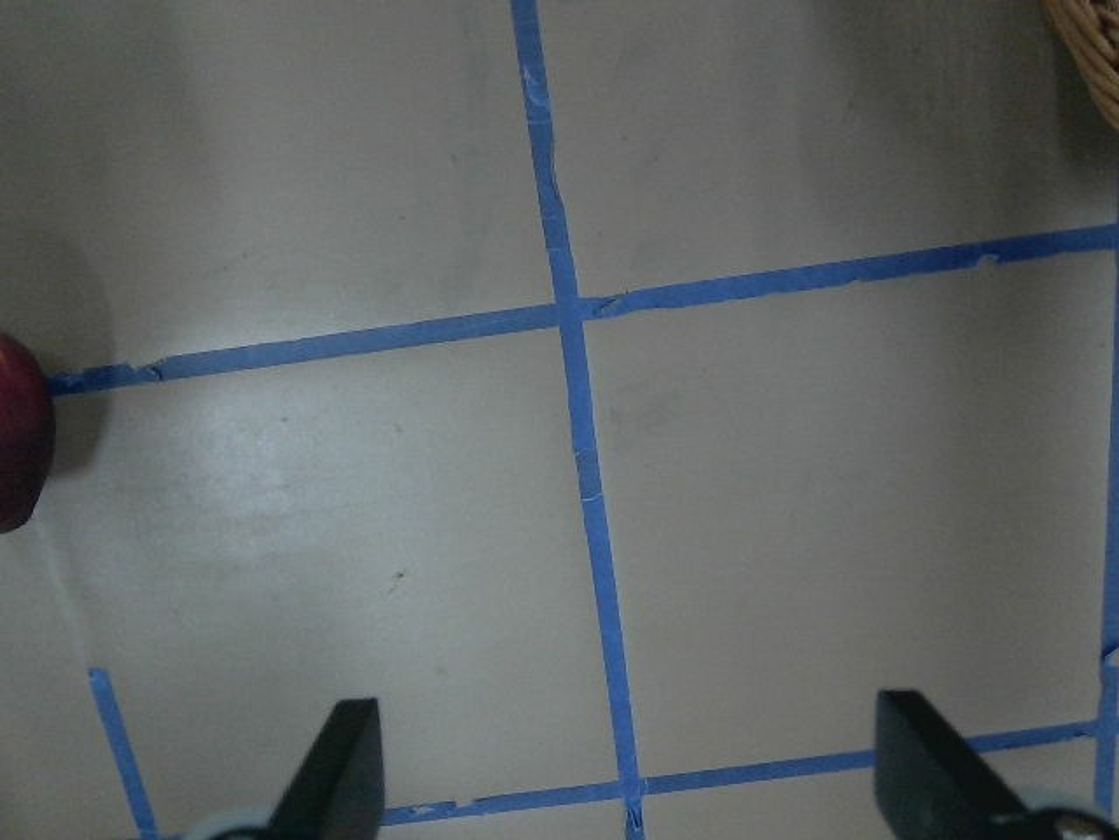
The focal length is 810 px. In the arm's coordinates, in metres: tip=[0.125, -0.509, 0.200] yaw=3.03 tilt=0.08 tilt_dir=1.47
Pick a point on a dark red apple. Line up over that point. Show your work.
Dark red apple: pixel (25, 398)
Where the gripper would land: (590, 464)
Gap right in the picture ≈ -0.229 m
Gap up in the picture ≈ 0.040 m
Picture right, in the arm's axes = (cos(yaw), sin(yaw)) = (cos(3.03), sin(3.03)) = (-0.994, 0.111)
Picture up, in the arm's axes = (-sin(yaw), cos(yaw)) = (-0.111, -0.994)
Move = gap right · picture right + gap up · picture up = -0.229 · (-0.994, 0.111) + 0.040 · (-0.111, -0.994) = (0.223, -0.065) m
Target = tip + move = (0.125, -0.509) + (0.223, -0.065) = (0.348, -0.574) m
Length of the move = √(0.223² + (-0.065)²) = 0.232 m
Lined up to begin with (within 0.02 m)? 0.232 ≥ 0.02, so no
